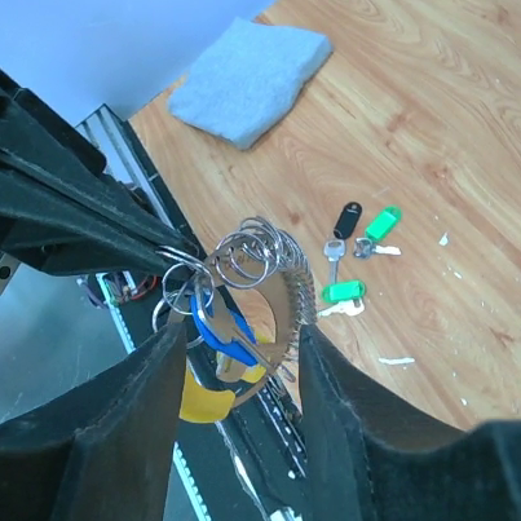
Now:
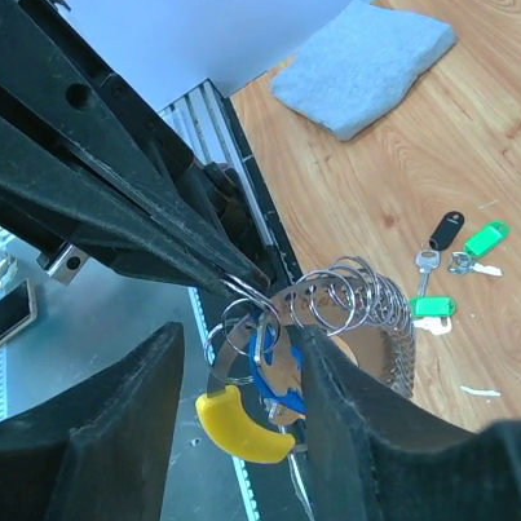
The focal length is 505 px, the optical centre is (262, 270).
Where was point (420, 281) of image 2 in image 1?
[331, 269]
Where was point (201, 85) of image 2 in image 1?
[97, 111]
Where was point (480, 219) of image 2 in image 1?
[375, 206]
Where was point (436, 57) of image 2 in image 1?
[317, 65]
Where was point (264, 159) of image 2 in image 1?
[170, 176]
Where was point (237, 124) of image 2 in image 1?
[139, 146]
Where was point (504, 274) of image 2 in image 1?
[403, 252]
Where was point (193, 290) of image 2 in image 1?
[115, 310]
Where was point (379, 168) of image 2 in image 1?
[279, 171]
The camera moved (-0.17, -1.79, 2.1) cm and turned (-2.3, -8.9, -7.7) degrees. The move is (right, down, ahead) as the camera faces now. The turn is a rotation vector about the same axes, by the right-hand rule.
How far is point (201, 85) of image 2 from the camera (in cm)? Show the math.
Same point in image 1: (97, 111)
Lens distortion: small
With the camera's turn undone = (97, 111) rotated by (2.3, 8.9, 7.7) degrees = (202, 79)
Disparity in y = 79 - 85 = -6 px, too small to triangulate
Depth by eye: about 83.0 cm
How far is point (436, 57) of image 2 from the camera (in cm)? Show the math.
Same point in image 1: (317, 65)
Lens distortion: small
With the camera's turn undone = (317, 65) rotated by (2.3, 8.9, 7.7) degrees = (430, 49)
Disparity in y = 49 - 57 = -8 px, too small to triangulate
Depth by eye: about 62.3 cm
